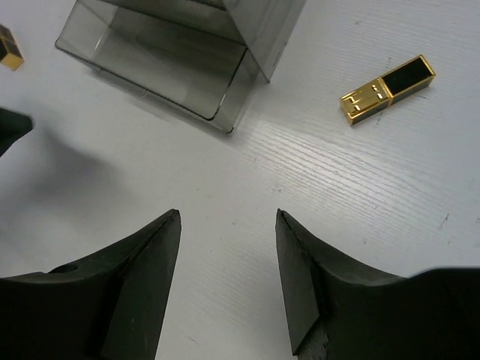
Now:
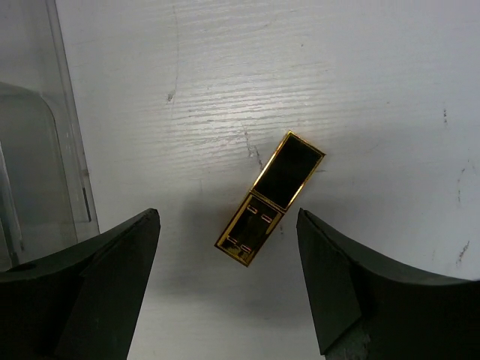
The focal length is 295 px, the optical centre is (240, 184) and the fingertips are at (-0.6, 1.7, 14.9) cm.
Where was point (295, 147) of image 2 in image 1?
[418, 64]
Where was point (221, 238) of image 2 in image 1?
[346, 96]
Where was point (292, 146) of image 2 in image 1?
[416, 63]
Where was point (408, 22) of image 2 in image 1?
out of view
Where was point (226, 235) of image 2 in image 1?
[350, 96]
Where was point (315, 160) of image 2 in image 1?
[427, 76]
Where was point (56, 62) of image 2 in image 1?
out of view
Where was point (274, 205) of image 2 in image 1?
[387, 91]
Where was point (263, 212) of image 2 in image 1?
[380, 92]
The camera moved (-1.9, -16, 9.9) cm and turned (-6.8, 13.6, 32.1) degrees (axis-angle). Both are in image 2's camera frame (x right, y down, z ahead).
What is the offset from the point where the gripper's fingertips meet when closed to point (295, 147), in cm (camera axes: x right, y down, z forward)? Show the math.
Same point in image 1: (418, 64)
Lens distortion: small
With the camera's turn undone = (418, 64) rotated by (6.8, -13.6, -32.1) degrees = (250, -25)
Shift in y = -25 − 147 = -172 px
Pixels from centre = -25 − 184 = -209 px
Depth = (focal length × move down − pixels from centre × move ahead) / shift = (295 × (-16) − (-209) × 9.9) / (-172) = (-4720 − (-2069.1)) / (-172) = -2650.9 / (-172) = 15.4 cm
Right of the camera = (x − centre x) × depth / focal length = (295 − 240) × 15.4 / 295 = 2.9 cm
Down from the camera = (y − centre y) × depth / focal length = (147 − 184) × 15.4 / 295 = -1.9 cm
From the fingertips = (right, down, depth) − fingertips = (2.9, -1.9, 15.4) − (-0.6, 1.7, 14.9) = (3.5, -3.6, 0.5) cm
Between the fingers? no
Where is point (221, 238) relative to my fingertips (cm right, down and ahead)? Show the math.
Same point in image 1: (346, 96)
Lens distortion: small
With the camera's turn undone = (346, 96) rotated by (6.8, -13.6, -32.1) degrees = (206, 36)
Shift in y = 36 − 238 = -202 px
Pixels from centre = 36 − 184 = -148 px
Depth = (focal length × move down − pixels from centre × move ahead) / shift = (295 × (-16) − (-148) × 9.9) / (-202) = (-4720 − (-1465.2)) / (-202) = -3254.8 / (-202) = 16.1 cm
Right of the camera = (x − centre x) × depth / focal length = (221 − 240) × 16.1 / 295 = -1.0 cm
Down from the camera = (y − centre y) × depth / focal length = (238 − 184) × 16.1 / 295 = 2.9 cm
From the fingertips = (right, down, depth) − fingertips = (-1.0, 2.9, 16.1) − (-0.6, 1.7, 14.9) = (-0.4, 1.2, 1.2) cm
Between the fingers? maybe
